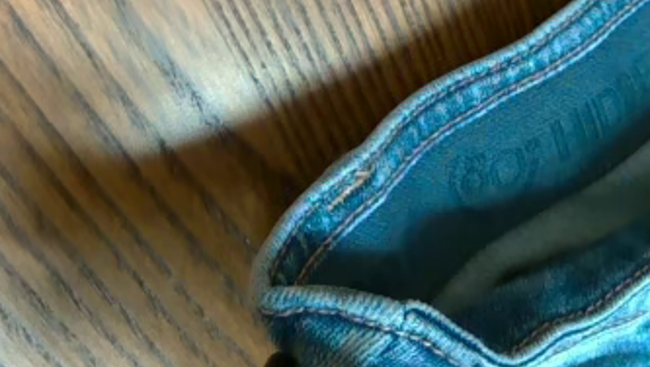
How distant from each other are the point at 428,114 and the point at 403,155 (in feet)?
0.034

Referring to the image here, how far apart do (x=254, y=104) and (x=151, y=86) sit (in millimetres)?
20

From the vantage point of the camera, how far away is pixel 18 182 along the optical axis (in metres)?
0.110

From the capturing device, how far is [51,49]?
0.107 m

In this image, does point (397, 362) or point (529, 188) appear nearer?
point (397, 362)

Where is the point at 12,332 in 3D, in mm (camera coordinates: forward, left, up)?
(115, 56, -27)

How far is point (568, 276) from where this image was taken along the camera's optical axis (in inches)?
5.68

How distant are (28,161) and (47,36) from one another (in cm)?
2.2

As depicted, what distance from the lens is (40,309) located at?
116 millimetres

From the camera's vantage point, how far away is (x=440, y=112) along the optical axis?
0.136 meters

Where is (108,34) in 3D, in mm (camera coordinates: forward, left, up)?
(110, 38, 26)

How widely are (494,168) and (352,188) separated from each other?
0.121ft

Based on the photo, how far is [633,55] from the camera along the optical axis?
155mm

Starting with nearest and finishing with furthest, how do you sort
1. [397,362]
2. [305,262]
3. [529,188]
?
1. [397,362]
2. [305,262]
3. [529,188]

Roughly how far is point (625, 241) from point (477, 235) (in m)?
0.038

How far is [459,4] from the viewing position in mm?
139

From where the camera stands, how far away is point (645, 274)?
149 millimetres

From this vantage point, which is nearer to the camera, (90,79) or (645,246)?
(90,79)

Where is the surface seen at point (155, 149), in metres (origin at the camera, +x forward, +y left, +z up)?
(0.118, 0.032, 0.006)

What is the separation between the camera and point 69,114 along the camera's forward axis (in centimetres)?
11.1

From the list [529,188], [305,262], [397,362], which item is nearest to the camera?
[397,362]

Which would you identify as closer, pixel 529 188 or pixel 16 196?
pixel 16 196

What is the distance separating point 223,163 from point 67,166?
28 mm
